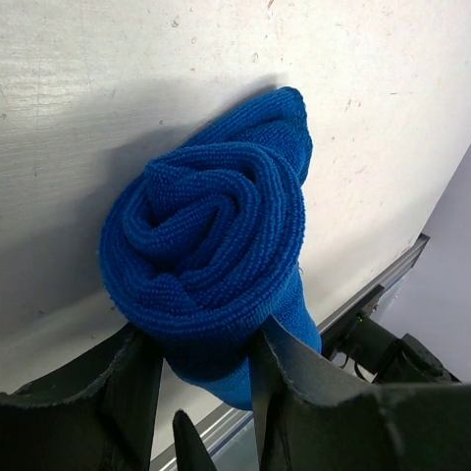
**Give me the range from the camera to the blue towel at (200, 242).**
About 11.8 cm

